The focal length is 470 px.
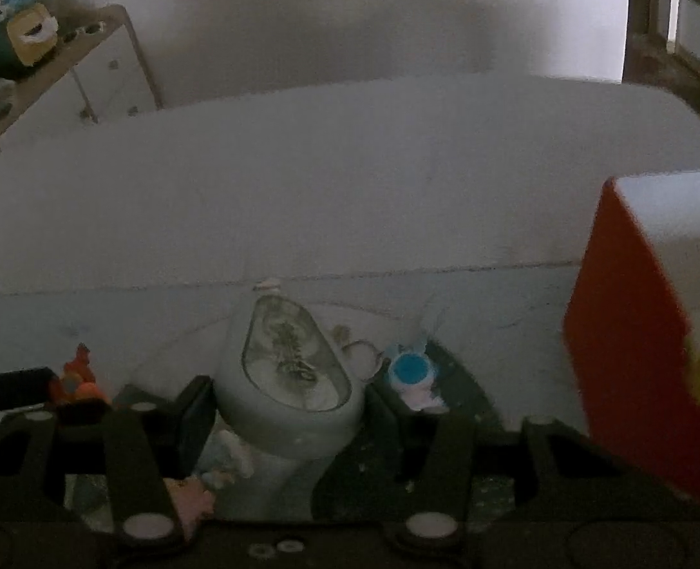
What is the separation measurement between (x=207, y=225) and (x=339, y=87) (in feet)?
0.791

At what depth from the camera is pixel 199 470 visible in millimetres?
215

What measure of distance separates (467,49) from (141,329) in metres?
1.076

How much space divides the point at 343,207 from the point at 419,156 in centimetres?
8.9

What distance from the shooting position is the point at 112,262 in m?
0.363

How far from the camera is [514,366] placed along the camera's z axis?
258 millimetres

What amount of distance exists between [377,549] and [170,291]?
1.019ft

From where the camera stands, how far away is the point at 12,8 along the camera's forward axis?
29.03 inches

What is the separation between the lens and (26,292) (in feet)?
1.162

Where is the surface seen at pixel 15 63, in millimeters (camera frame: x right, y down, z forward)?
(-676, -461, 734)

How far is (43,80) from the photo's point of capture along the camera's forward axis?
0.741 meters

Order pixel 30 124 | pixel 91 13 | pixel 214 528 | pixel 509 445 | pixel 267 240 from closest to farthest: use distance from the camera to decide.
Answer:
1. pixel 214 528
2. pixel 509 445
3. pixel 267 240
4. pixel 30 124
5. pixel 91 13

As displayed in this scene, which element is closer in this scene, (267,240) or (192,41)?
(267,240)

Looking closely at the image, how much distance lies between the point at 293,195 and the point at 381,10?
0.856 m

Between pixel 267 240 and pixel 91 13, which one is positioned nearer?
pixel 267 240

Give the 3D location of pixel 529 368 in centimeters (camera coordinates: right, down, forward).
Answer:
(10.2, 4.7, 25.5)

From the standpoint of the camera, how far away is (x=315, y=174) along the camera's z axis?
15.85 inches

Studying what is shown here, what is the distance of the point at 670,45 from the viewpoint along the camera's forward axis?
2.153 metres

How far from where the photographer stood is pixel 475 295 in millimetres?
295

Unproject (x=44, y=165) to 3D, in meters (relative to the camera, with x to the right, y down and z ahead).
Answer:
(-0.386, -0.154, 0.511)

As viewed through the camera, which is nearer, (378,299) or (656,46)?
(378,299)

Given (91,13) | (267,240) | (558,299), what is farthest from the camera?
(91,13)

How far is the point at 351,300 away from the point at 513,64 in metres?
1.062
